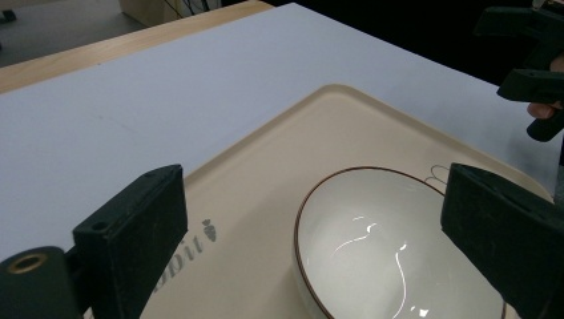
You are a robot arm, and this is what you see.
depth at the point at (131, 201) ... 67 millimeters
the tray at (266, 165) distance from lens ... 276 millimeters
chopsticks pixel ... not in frame
